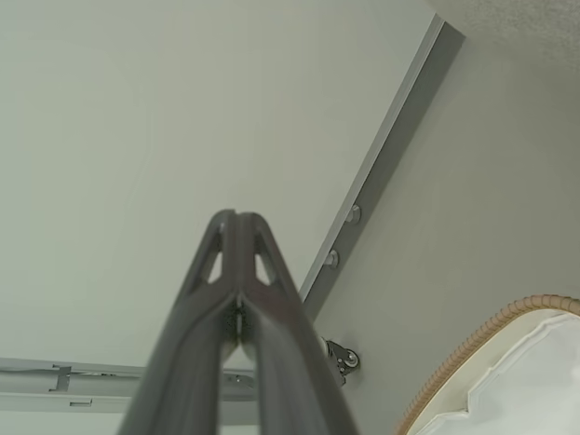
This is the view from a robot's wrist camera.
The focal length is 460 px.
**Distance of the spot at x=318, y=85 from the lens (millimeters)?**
672 millimeters.

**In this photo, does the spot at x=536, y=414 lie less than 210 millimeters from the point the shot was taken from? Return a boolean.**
False

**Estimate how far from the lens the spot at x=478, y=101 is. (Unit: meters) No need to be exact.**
0.68 meters.

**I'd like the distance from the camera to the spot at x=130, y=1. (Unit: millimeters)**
535 millimeters.

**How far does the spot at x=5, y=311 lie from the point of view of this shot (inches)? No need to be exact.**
29 inches.

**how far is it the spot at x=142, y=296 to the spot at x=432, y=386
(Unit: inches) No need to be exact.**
20 inches.

